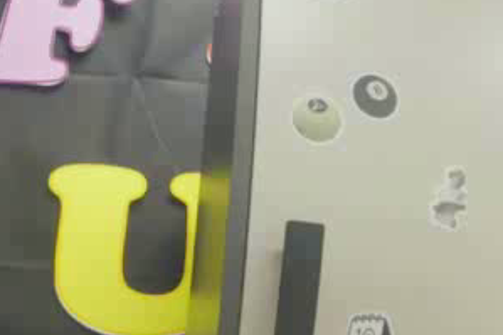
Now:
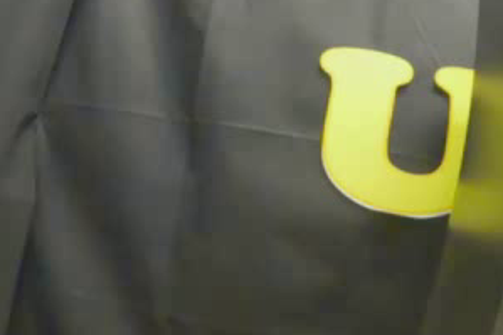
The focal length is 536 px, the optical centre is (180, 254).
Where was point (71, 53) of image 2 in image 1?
out of view
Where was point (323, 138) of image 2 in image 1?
[55, 265]
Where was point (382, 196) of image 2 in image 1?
[120, 320]
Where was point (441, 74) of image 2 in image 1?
[176, 183]
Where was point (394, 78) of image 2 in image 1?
[126, 192]
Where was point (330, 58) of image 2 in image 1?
[59, 176]
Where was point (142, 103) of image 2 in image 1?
out of view
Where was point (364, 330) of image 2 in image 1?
out of view
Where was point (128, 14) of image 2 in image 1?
out of view
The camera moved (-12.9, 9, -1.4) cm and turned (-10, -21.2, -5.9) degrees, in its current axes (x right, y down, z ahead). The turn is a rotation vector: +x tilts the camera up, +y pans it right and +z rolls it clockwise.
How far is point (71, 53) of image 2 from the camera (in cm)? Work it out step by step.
Match in image 1: out of view, so can't triangulate
Estimated depth ~ 95.9 cm
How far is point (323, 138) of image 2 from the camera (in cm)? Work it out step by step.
Match in image 1: (55, 265)
Lens distortion: too large to triangulate
Estimated depth ~ 91.6 cm
